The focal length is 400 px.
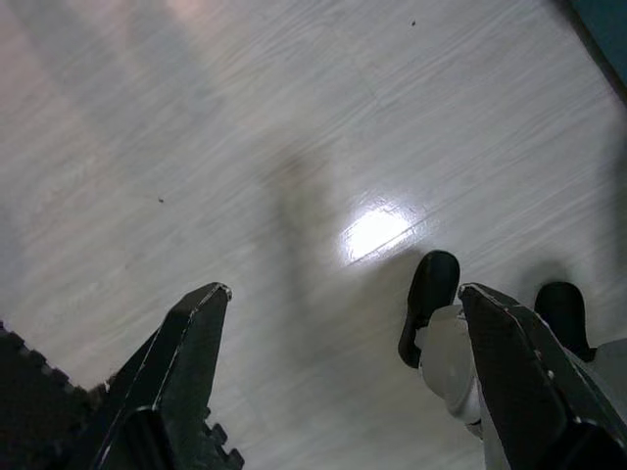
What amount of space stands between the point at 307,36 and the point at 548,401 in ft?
2.153

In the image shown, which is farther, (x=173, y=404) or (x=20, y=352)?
(x=20, y=352)

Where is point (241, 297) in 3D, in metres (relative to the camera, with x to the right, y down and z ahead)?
(-0.127, 0.107, 0.666)

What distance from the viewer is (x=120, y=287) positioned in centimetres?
68.6

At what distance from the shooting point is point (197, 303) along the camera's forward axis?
0.307 feet

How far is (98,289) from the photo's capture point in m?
0.691

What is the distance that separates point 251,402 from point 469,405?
452 mm

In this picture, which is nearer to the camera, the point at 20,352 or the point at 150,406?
the point at 150,406

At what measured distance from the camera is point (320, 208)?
644 mm

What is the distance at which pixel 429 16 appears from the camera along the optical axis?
0.606 metres

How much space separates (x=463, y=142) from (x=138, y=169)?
1.758 feet

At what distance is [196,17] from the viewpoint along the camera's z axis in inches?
25.48

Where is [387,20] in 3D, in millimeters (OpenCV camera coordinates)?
(110, -332, 614)

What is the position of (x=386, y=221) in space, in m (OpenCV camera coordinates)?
(0.112, -0.019, 0.638)

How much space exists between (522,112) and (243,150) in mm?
440

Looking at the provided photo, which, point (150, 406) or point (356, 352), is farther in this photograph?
point (356, 352)

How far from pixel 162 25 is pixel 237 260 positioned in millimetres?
411

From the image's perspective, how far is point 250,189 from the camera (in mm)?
653

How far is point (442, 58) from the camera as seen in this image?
0.608 metres

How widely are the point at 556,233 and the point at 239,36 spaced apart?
593 mm

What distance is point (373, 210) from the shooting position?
63.8cm
